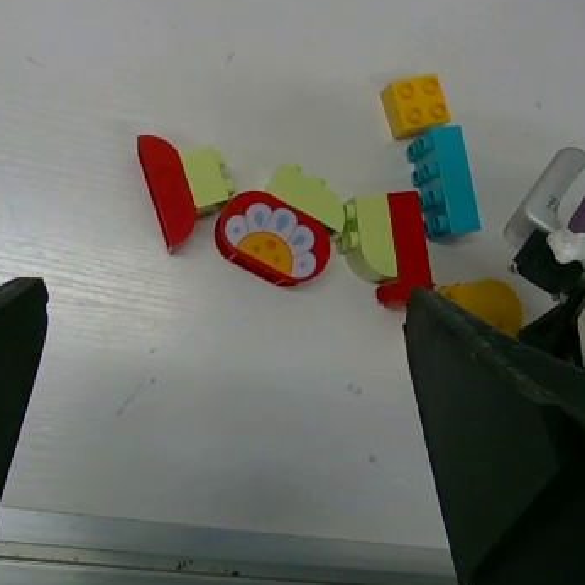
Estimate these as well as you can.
(1) Is the yellow lego located at [415, 107] more than 8 cm in width?
Solution: no
(2) What depth would a depth sensor at the camera report for the yellow lego located at [415, 107]?
Solution: about 39.6 cm
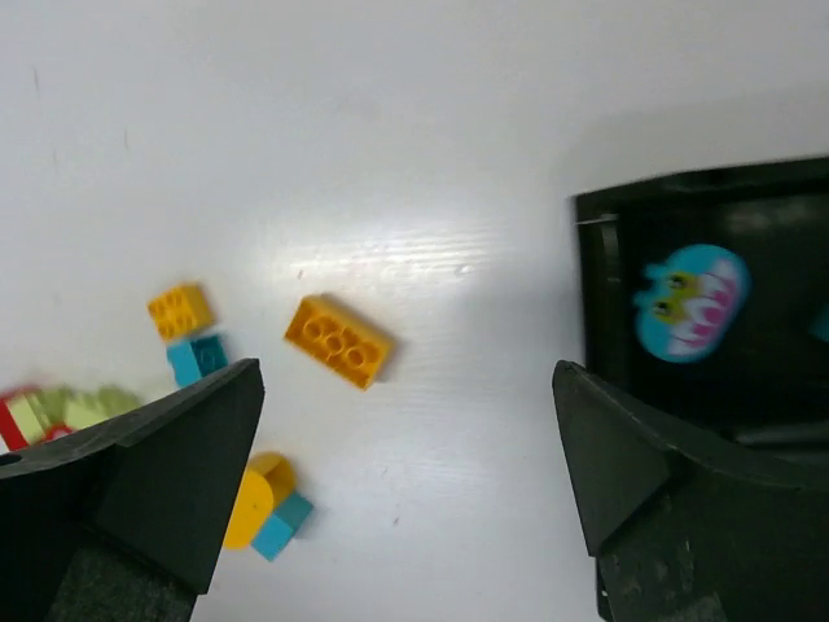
(3) What depth would a depth sensor at the camera report for the yellow lego located at [327, 331]?
Solution: about 31.7 cm
